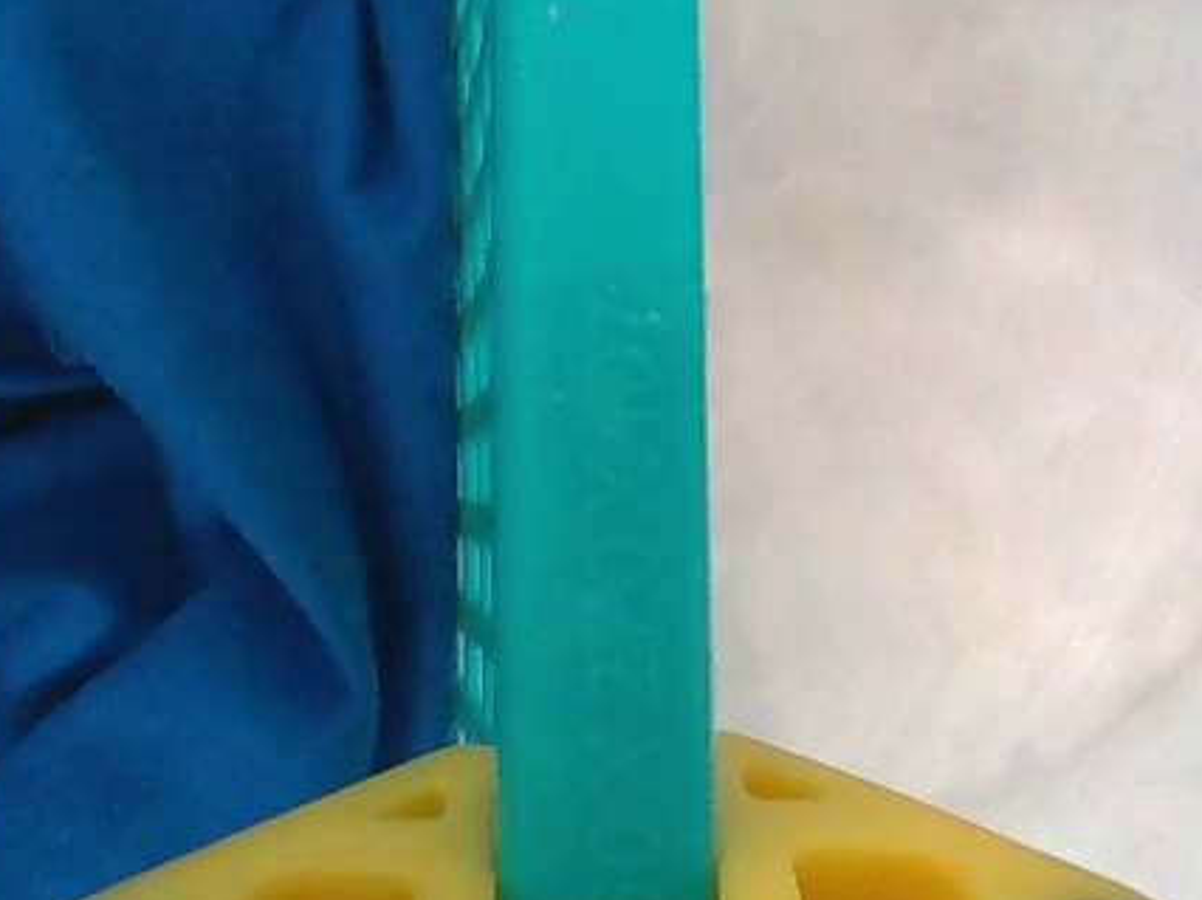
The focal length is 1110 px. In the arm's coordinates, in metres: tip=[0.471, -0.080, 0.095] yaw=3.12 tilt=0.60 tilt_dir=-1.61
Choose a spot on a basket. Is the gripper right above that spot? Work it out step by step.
Basket: pixel (593, 263)
Going straight down, the gripper lands at: (597, 797)
Offset right in the image ≈ 0.000 m
Offset up in the image ≈ 0.038 m
Image right, in the arm's axes = (cos(yaw), sin(yaw)) = (cos(3.12), sin(3.12)) = (-1.000, 0.022)
Image up, in the arm's axes = (-sin(yaw), cos(yaw)) = (-0.022, -1.000)
Move = offset right * image right + offset up * image up = 0.000 * (-1.000, 0.022) + 0.038 * (-0.022, -1.000) = (-0.001, -0.038) m
Target = tip + move = (0.471, -0.080) + (-0.001, -0.038) = (0.470, -0.118) m
Length of the move = sqrt((-0.001)^2 + (-0.038)^2) = 0.038 m
Lined up (within 0.02 m)? 0.038 >= 0.02, so no
